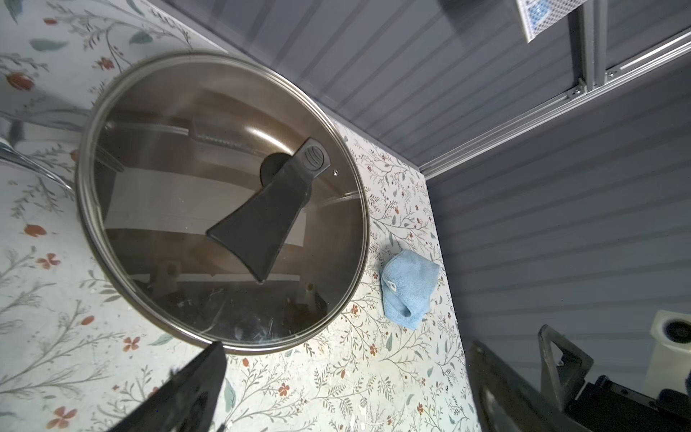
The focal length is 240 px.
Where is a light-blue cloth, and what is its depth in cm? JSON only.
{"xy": [408, 287], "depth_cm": 44.3}
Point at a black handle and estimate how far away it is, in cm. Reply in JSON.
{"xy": [270, 209], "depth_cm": 16.8}
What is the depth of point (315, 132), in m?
0.370
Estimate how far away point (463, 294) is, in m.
0.727
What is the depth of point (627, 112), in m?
0.536
